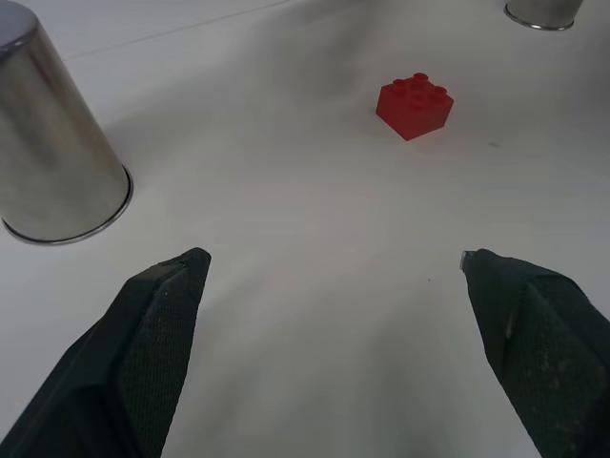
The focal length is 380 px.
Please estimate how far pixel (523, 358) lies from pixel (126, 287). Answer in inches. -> 3.1 in
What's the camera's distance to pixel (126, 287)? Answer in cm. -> 7.3 cm
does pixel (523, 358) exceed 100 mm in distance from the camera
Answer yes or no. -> no
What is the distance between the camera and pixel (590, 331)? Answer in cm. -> 6.1 cm
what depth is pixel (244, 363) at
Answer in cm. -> 13.0 cm
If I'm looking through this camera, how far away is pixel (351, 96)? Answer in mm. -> 245 mm
